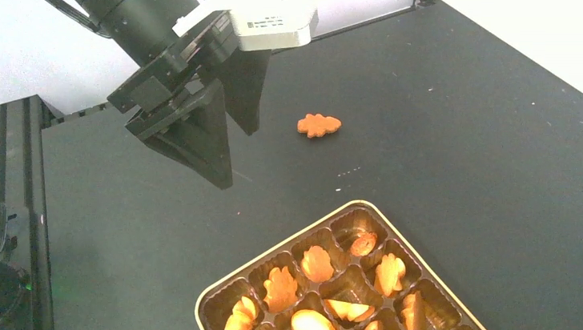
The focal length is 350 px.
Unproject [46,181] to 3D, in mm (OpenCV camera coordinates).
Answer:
(-297, 20, 429)

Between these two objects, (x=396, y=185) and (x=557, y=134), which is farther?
(x=557, y=134)

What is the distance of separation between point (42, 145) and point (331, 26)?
0.52 meters

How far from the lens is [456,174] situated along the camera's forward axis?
40.9cm

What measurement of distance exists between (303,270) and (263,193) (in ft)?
0.40

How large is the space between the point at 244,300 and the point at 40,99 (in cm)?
46.2

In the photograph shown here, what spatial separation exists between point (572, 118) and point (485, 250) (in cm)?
26.3

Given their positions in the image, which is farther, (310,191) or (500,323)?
(310,191)

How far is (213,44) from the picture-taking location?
19.0 cm

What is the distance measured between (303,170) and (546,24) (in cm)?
44.9

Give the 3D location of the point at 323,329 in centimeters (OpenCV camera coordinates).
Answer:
(2.5, 12.9, 27.3)

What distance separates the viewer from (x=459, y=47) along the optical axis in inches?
22.12

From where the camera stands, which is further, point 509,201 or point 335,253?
point 509,201

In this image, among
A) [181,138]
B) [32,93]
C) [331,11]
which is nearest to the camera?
[181,138]

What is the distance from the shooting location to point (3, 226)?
0.38 meters

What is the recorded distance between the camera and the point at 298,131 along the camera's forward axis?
17.91 inches

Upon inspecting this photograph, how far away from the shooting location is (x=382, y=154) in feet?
1.42

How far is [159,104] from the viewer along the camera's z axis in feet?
0.65

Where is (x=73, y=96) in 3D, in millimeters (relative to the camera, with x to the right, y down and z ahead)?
(-344, -108, 554)

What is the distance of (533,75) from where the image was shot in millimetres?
511

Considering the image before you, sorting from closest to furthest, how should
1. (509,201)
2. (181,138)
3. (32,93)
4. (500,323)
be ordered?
1. (181,138)
2. (500,323)
3. (509,201)
4. (32,93)

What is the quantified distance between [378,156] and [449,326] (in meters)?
0.21

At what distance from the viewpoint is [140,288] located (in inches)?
13.57
